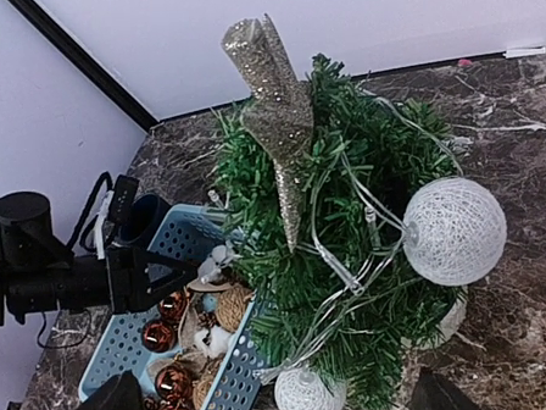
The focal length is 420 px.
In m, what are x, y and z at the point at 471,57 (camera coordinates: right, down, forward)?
(0.295, -0.216, 0.546)

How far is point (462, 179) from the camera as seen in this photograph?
0.181 metres

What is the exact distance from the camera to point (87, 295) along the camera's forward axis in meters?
0.392

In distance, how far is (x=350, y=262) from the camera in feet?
0.622

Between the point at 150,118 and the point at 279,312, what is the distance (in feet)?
2.784

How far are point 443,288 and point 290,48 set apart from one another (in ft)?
1.777

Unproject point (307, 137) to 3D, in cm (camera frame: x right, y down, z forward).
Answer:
(1.5, -3.0, 18.1)

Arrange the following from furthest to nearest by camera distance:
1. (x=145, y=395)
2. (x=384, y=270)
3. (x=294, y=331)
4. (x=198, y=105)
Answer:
(x=198, y=105) → (x=145, y=395) → (x=294, y=331) → (x=384, y=270)

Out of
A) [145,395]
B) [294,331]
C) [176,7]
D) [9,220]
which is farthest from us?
[176,7]

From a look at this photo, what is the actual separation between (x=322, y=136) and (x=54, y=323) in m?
0.764

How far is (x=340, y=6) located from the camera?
0.562 metres

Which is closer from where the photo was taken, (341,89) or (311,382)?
(341,89)

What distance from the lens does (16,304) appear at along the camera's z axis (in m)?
0.359

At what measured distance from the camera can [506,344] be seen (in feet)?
1.059

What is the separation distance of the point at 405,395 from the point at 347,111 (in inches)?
10.99

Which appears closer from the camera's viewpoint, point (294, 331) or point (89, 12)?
point (294, 331)

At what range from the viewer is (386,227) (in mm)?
196

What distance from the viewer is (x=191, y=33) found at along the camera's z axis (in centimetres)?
70.3

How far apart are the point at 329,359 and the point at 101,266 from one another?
257mm

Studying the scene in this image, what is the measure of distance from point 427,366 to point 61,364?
24.47 inches

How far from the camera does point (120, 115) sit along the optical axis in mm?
941

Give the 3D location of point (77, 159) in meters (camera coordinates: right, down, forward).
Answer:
(-0.432, -0.098, 0.850)

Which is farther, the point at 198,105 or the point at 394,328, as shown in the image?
the point at 198,105
